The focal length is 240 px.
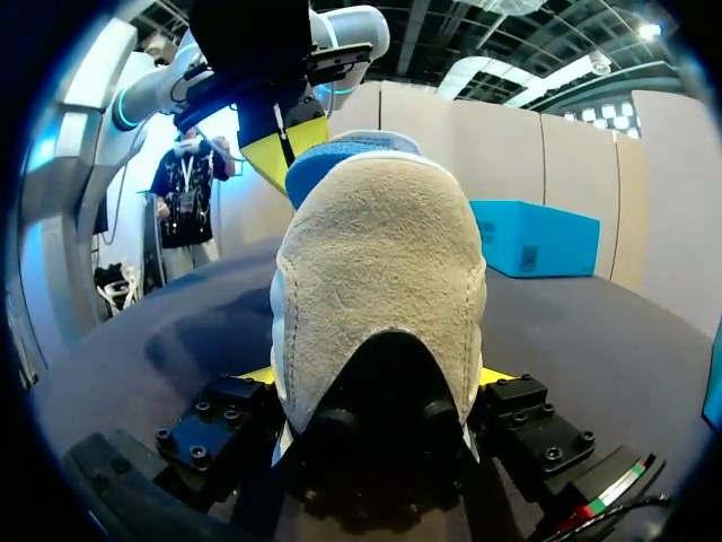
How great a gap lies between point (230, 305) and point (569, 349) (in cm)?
37.9

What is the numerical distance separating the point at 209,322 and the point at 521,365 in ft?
0.997

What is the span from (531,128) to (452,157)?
824 millimetres

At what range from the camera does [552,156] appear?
1424 millimetres

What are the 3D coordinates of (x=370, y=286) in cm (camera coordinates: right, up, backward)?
(-0.2, -0.2, -6.4)

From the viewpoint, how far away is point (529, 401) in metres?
0.063

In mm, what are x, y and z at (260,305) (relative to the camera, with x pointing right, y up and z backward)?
(-141, -33, -261)

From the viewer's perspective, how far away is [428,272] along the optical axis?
0.067 m

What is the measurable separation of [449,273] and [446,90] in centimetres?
565.8

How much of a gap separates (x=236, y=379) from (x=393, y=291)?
6.7 cm

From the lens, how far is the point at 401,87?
1365 mm

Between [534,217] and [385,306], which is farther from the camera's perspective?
[534,217]

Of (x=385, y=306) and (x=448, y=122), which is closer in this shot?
(x=385, y=306)

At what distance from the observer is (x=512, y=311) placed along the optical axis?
0.836 ft

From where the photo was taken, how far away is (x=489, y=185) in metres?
1.665

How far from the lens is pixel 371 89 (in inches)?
53.61

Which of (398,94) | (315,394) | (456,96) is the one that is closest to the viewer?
(315,394)

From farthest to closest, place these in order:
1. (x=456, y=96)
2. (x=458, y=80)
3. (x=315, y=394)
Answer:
(x=456, y=96)
(x=458, y=80)
(x=315, y=394)

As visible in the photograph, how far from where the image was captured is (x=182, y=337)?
173mm

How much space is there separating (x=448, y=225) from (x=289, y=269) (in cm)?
5.0

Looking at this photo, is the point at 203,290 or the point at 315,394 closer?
the point at 315,394

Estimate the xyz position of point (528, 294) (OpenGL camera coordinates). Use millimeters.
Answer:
(232, -25, -310)

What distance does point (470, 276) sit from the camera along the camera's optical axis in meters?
0.072
